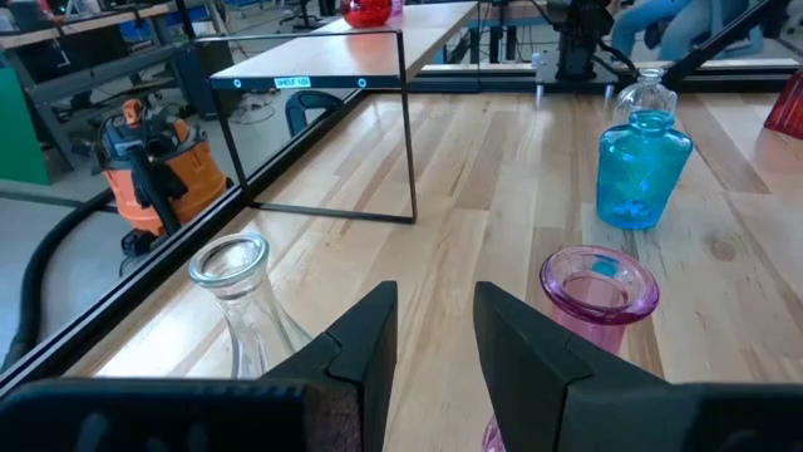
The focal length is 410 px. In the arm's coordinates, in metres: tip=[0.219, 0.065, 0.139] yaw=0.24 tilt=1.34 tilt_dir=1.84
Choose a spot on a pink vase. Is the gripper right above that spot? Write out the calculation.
Pink vase: at (599, 283)
Where the gripper would land: below the picture
Error right in the picture ≈ 0.051 m
Error up in the picture ≈ 0.018 m
Picture right, in the arm's axes = (cos(yaw), sin(yaw)) = (cos(0.24), sin(0.24)) = (0.971, 0.238)
Picture up, in the arm's axes = (-sin(yaw), cos(yaw)) = (-0.238, 0.971)
Move = error right · picture right + error up · picture up = 0.051 · (0.971, 0.238) + 0.018 · (-0.238, 0.971) = (0.045, 0.030) m
Target = tip + move = (0.219, 0.065) + (0.045, 0.030) = (0.264, 0.095) m
Length of the move = √(0.045² + 0.030²) = 0.054 m
Lined up (within 0.02 m)? 0.054 ≥ 0.02, so no
